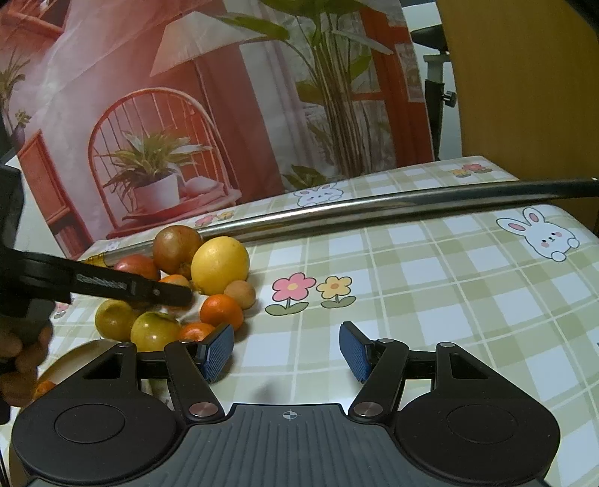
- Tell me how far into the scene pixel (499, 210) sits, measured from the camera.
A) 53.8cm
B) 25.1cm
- B) 25.1cm
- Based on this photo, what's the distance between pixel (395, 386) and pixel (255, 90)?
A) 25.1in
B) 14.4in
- A) 25.1in
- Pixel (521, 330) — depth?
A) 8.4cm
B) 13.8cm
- B) 13.8cm
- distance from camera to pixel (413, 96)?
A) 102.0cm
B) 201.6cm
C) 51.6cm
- C) 51.6cm
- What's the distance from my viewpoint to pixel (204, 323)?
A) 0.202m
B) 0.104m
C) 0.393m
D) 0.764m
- A) 0.202m
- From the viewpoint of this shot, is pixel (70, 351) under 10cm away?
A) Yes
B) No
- B) No
